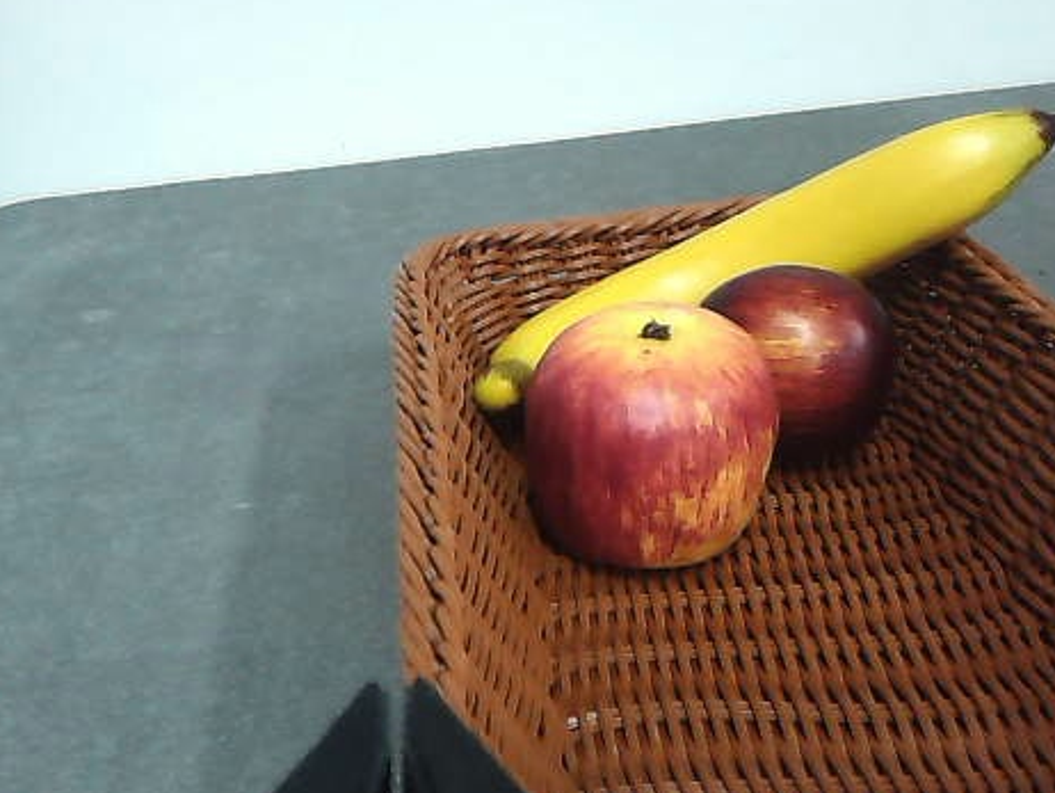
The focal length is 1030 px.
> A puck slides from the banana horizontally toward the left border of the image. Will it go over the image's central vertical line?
Yes
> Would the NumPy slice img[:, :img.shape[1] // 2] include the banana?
No
